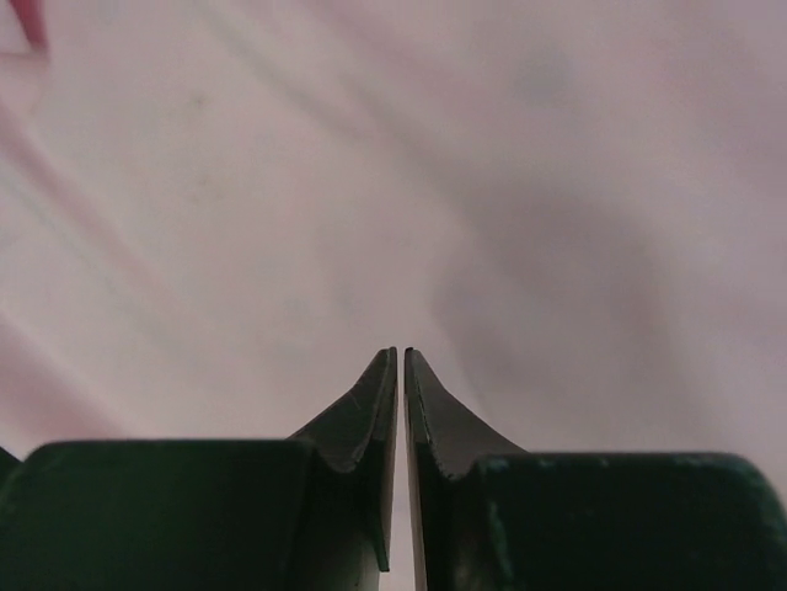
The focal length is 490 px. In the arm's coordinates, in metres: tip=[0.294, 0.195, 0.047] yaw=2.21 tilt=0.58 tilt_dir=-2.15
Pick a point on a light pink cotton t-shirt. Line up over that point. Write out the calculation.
Light pink cotton t-shirt: at (258, 193)
Where the gripper would land: (422, 317)
Error right in the picture: about -0.064 m
Error up in the picture: about 0.045 m
Picture right, in the arm's axes = (cos(yaw), sin(yaw)) = (cos(2.21), sin(2.21)) = (-0.597, 0.803)
Picture up, in the arm's axes = (-sin(yaw), cos(yaw)) = (-0.803, -0.597)
Move = error right * picture right + error up * picture up = -0.064 * (-0.597, 0.803) + 0.045 * (-0.803, -0.597) = (0.002, -0.078) m
Target = tip + move = (0.294, 0.195) + (0.002, -0.078) = (0.296, 0.117) m
Distance to move = sqrt(0.002^2 + (-0.078)^2) = 0.078 m
Lined up before moving (within 0.02 m)? 0.078 >= 0.02, so no
